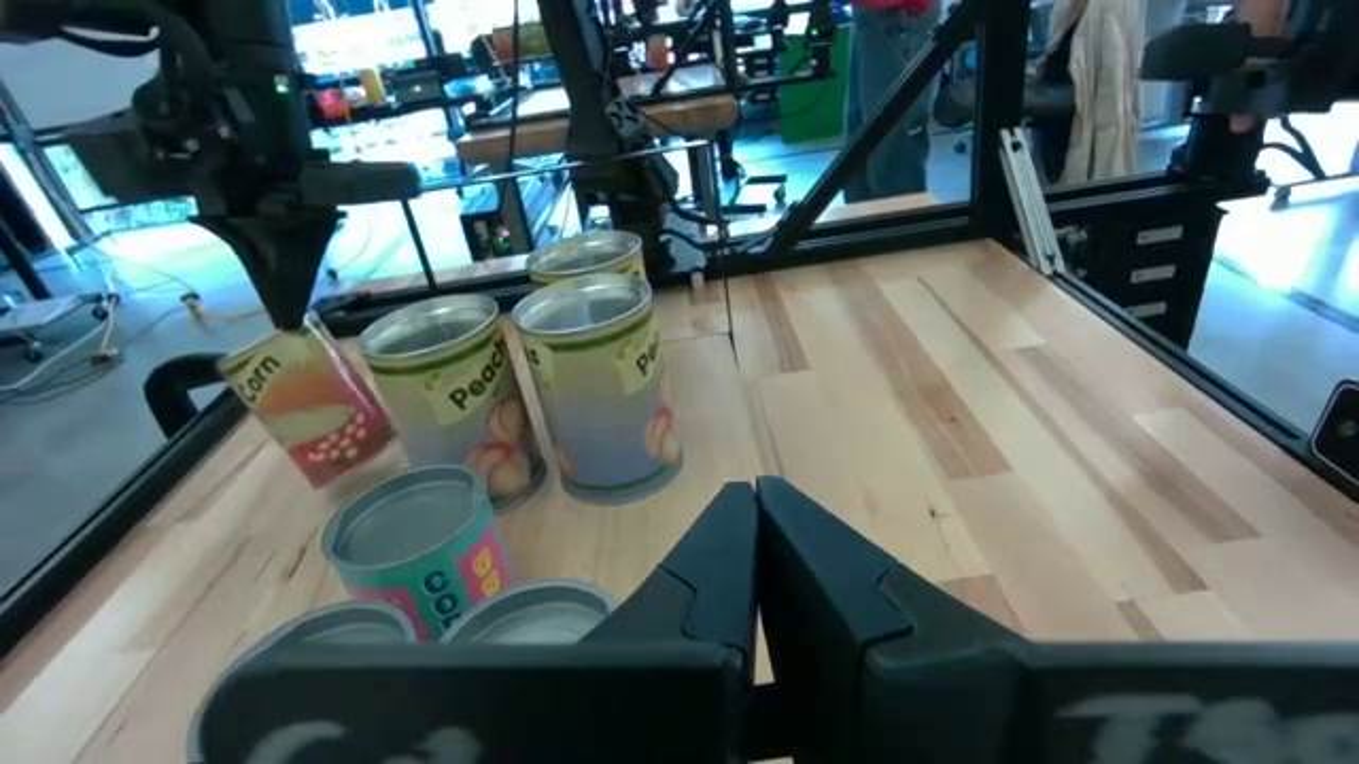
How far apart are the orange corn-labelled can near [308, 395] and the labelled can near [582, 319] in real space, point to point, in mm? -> 217mm
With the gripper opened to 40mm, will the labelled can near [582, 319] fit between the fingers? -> no
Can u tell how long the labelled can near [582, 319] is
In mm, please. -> 115mm
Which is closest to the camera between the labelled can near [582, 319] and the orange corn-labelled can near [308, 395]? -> the labelled can
